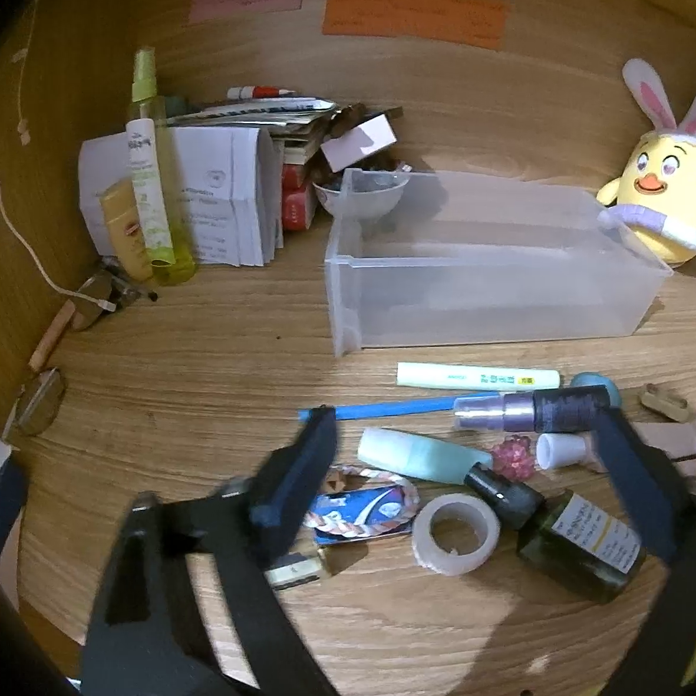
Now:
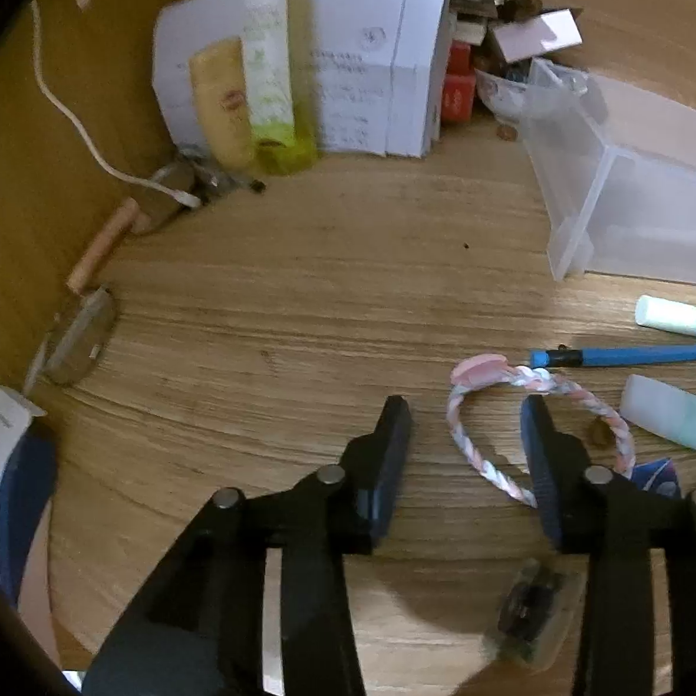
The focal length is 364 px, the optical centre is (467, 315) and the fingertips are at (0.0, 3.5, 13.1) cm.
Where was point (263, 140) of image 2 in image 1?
[154, 260]
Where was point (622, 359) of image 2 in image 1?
[370, 413]
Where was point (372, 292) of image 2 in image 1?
[208, 373]
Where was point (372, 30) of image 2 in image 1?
[215, 172]
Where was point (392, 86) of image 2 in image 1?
[234, 214]
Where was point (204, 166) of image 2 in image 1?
[119, 277]
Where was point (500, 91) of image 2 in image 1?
[328, 198]
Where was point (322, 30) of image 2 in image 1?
[184, 172]
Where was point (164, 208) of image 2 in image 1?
[92, 310]
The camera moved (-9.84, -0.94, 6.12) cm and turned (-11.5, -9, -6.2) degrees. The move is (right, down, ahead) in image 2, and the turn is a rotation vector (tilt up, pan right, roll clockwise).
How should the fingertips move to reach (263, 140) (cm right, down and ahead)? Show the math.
Match in image 1: (154, 260)
Lens distortion: too large to triangulate
Depth by eye ~ 19.9 cm
Right of the camera ~ -14.0 cm
Down from the camera ~ -12.0 cm
From the fingertips = (right, down, depth) - fingertips = (-14.0, -12.0, 19.9) - (0.0, 3.5, 13.1) = (-14.0, -15.5, 6.8) cm
Is that point where the fingertips would close? no
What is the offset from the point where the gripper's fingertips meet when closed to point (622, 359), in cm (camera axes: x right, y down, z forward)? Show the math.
Match in image 1: (370, 413)
Lens distortion: too large to triangulate
Depth by eye ~ 15.2 cm
Right of the camera ~ 7.0 cm
Down from the camera ~ 2.0 cm
From the fingertips = (right, down, depth) - fingertips = (7.0, 2.0, 15.2) - (0.0, 3.5, 13.1) = (7.0, -1.5, 2.1) cm
Is that point where the fingertips would close? no
